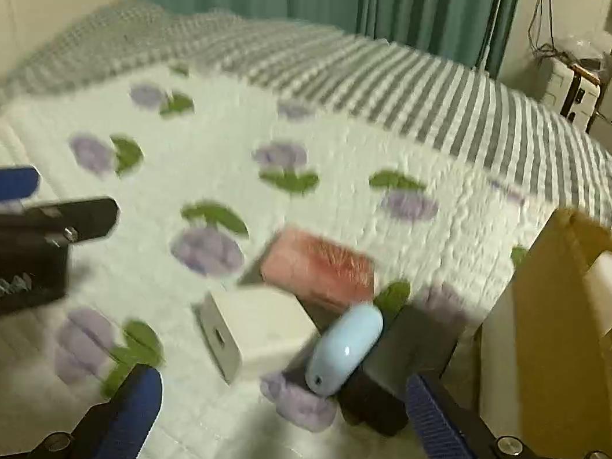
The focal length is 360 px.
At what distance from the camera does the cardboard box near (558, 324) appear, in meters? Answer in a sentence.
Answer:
Seen from the camera, the cardboard box near (558, 324) lies at a depth of 0.107 meters.
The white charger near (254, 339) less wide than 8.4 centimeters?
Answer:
yes
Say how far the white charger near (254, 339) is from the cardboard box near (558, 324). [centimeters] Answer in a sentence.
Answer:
The segment joining the white charger near (254, 339) and the cardboard box near (558, 324) has a length of 14.0 centimeters.
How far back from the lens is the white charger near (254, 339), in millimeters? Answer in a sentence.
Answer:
Relative to the camera, the white charger near (254, 339) sits at a depth of 177 millimeters.
